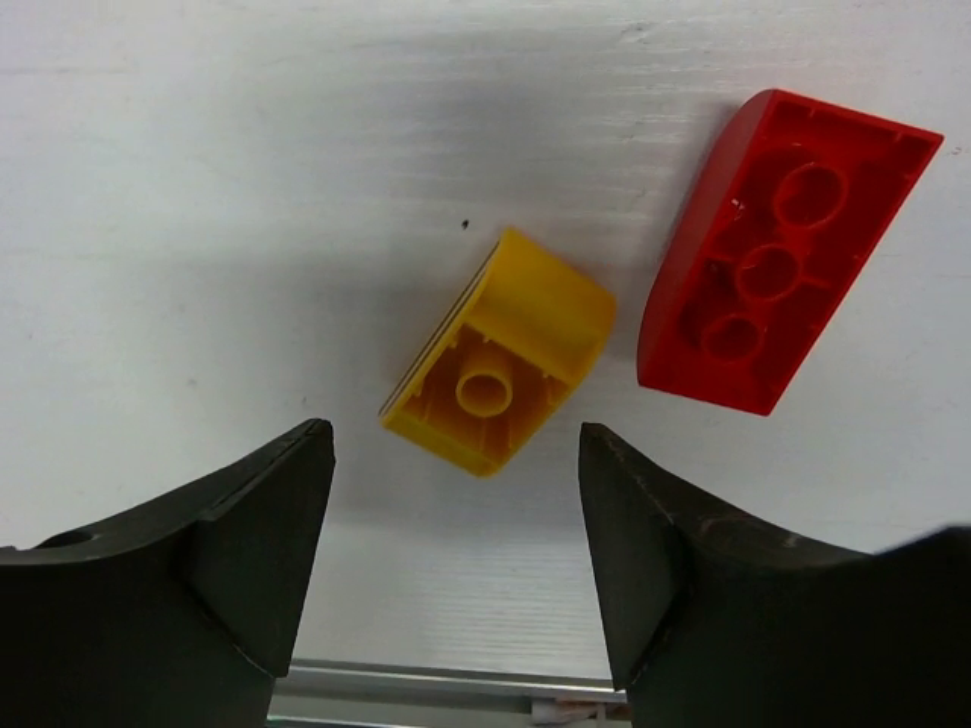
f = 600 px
1. Rotate the picture 270 degrees clockwise. Does the red lego at (807, 178) end up below or above the yellow lego at (524, 334)?
above
2. Which direction, left or right, would the red lego at (807, 178) travel in this view if relocated to the gripper's other side?
left
